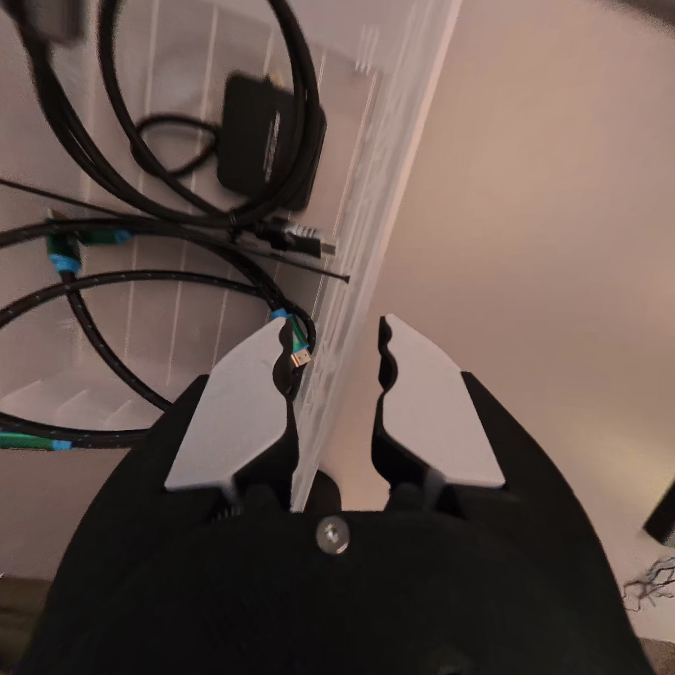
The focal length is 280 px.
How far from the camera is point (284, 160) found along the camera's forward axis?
6.89 inches

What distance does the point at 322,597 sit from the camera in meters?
0.043

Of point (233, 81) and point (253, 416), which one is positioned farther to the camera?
point (233, 81)

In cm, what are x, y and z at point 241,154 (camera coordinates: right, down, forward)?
(-6.1, -11.6, 17.9)

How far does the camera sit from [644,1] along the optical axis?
182 millimetres

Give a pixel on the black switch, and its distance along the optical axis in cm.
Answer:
(270,142), 17.6 cm

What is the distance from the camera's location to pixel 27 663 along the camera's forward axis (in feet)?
0.133

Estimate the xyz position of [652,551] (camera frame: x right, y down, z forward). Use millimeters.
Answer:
(400, 272, 360)

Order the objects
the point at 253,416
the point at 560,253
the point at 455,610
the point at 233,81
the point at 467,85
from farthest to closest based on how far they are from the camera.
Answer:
the point at 560,253 > the point at 467,85 > the point at 233,81 > the point at 253,416 > the point at 455,610

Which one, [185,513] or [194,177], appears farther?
[194,177]

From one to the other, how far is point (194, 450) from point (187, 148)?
0.211 meters

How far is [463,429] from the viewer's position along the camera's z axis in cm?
7.4

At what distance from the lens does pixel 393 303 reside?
230 mm

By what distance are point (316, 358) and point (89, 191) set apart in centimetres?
19.6

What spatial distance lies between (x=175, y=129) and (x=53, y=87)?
0.199ft

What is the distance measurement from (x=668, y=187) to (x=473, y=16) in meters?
0.192

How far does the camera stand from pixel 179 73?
18.1 centimetres

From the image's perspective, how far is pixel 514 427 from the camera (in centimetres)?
7.5
